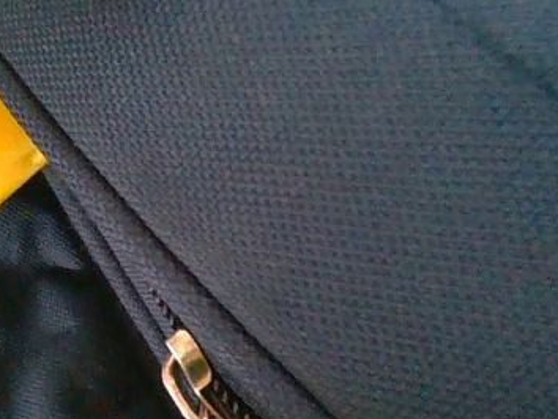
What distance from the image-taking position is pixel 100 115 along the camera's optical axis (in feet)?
0.242

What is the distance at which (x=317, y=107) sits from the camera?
0.063 meters

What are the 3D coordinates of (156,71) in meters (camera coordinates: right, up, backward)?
(-0.013, 0.015, -0.068)

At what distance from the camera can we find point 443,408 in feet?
0.202

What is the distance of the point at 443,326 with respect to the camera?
0.199 ft

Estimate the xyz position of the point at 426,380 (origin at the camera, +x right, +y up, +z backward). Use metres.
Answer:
(0.014, -0.017, -0.062)

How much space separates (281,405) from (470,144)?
35 millimetres

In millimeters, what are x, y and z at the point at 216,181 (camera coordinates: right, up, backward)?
(-7, 3, -68)

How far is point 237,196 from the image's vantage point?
0.221 feet

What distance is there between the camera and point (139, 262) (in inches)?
3.00

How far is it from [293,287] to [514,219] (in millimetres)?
22

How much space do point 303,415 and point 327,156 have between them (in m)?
0.029

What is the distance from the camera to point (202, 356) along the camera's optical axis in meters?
0.078

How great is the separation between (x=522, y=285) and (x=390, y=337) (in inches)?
0.51

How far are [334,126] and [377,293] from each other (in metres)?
0.017

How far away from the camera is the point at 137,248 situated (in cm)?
7.6

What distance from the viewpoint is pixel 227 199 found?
68 millimetres
